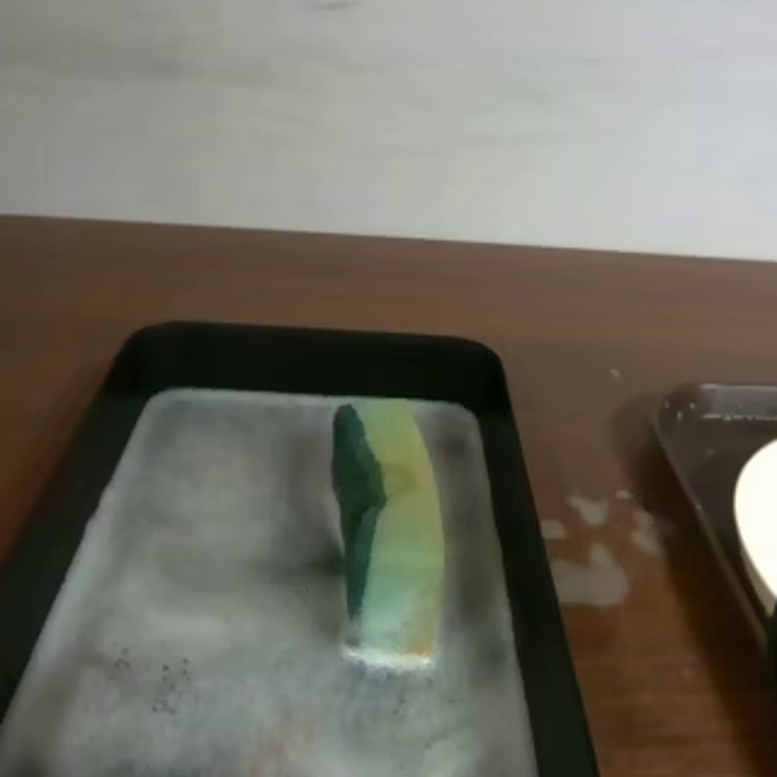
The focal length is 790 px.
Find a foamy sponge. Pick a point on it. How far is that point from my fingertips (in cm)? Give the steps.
Where the fingertips would meet: at (380, 620), depth ≈ 9.5 cm
Foamy sponge: at (382, 474), depth ≈ 29.7 cm
Ahead = object depth - fingertip depth = 29.7 - 9.5 = 20.2 cm
Right of the fingertips ≈ -0.1 cm
Down from the fingertips ≈ 1.6 cm
Distance = sqrt(ahead^2 + right^2 + down^2) = sqrt(20.2^2 + (-0.1)^2 + 1.6^2) = 20.3 cm
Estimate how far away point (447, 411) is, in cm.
41.3
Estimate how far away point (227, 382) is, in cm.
41.4
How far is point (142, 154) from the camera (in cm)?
58.8
